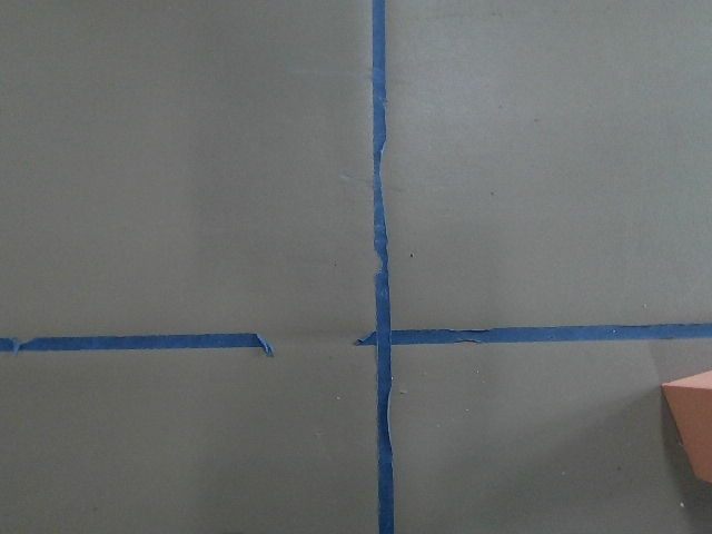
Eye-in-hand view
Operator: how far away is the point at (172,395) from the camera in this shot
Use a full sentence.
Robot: Along the camera's viewing axis, the point at (172,395) is 362 millimeters out.
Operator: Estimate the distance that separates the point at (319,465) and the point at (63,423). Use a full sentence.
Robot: Between the point at (319,465) and the point at (63,423), the distance is 186 millimeters.
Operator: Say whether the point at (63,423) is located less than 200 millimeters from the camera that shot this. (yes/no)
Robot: no
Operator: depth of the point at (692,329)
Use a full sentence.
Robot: Looking through the camera, the point at (692,329) is about 343 millimeters away.
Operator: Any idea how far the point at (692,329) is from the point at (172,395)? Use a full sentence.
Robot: In the real scene, the point at (692,329) and the point at (172,395) are separated by 358 millimeters, point to point.
